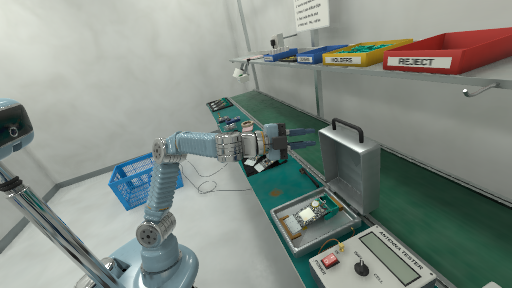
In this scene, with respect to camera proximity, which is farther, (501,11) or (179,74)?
(179,74)

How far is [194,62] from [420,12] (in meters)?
2.710

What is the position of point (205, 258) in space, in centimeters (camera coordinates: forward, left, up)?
(143.0, 35.9, -81.4)

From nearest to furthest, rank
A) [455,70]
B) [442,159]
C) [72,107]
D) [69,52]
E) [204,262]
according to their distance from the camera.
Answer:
[455,70] → [442,159] → [204,262] → [69,52] → [72,107]

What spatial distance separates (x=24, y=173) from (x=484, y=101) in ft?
13.276

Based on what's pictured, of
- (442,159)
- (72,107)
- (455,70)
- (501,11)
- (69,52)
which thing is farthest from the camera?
(72,107)

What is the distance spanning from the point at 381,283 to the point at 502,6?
751 millimetres

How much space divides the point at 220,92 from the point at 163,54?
0.911 meters

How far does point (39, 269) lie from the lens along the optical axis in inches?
65.94

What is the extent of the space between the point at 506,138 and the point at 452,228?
0.343 meters

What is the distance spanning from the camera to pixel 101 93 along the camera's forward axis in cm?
265.4

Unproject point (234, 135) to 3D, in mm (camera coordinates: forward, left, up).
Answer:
(495, 53, 21)

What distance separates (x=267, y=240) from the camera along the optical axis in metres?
1.448

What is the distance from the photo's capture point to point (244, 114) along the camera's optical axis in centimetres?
166.6

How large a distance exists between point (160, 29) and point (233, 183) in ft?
7.205

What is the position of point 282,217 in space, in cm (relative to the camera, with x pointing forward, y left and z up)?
(63.7, -8.4, -23.3)

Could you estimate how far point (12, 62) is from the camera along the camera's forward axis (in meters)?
2.275

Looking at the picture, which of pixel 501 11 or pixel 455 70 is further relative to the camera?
pixel 501 11

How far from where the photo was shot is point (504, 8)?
51.7 centimetres

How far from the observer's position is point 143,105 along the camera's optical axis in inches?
112.89

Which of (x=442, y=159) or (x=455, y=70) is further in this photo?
(x=442, y=159)

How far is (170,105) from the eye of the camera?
2.983m

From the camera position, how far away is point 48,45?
7.606 ft
